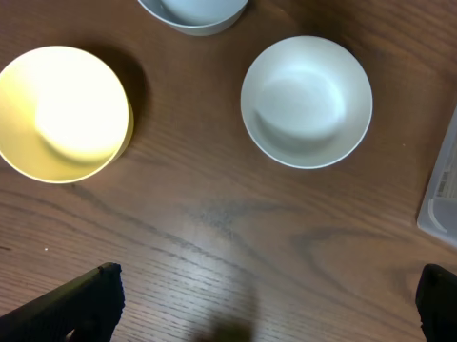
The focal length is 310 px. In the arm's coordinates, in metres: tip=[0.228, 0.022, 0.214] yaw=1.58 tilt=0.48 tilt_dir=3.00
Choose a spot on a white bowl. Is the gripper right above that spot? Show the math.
White bowl: at (307, 89)
Going straight down, the gripper lands at: (247, 209)
Error right in the image: about 0.060 m
Error up in the image: about 0.124 m
Image right, in the arm's axes = (cos(yaw), sin(yaw)) = (cos(1.58), sin(1.58)) = (-0.009, 1.000)
Image up, in the arm's axes = (-sin(yaw), cos(yaw)) = (-1.000, -0.009)
Move = error right * image right + error up * image up = 0.060 * (-0.009, 1.000) + 0.124 * (-1.000, -0.009) = (-0.125, 0.059) m
Goal = tip + move = (0.228, 0.022) + (-0.125, 0.059) = (0.103, 0.081) m
Length of the move = sqrt((-0.125)^2 + 0.059^2) = 0.138 m
Lined up (within 0.02 m)? 0.138 >= 0.02, so no
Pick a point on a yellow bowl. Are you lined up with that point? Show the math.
Yellow bowl: at (59, 113)
Going straight down, the gripper lands at: (247, 209)
Error right in the image: about -0.188 m
Error up in the image: about 0.096 m
Image right, in the arm's axes = (cos(yaw), sin(yaw)) = (cos(1.58), sin(1.58)) = (-0.009, 1.000)
Image up, in the arm's axes = (-sin(yaw), cos(yaw)) = (-1.000, -0.009)
Move = error right * image right + error up * image up = -0.188 * (-0.009, 1.000) + 0.096 * (-1.000, -0.009) = (-0.094, -0.189) m
Goal = tip + move = (0.228, 0.022) + (-0.094, -0.189) = (0.134, -0.167) m
Length of the move = sqrt((-0.094)^2 + (-0.189)^2) = 0.211 m
Lined up (within 0.02 m)? 0.211 >= 0.02, so no
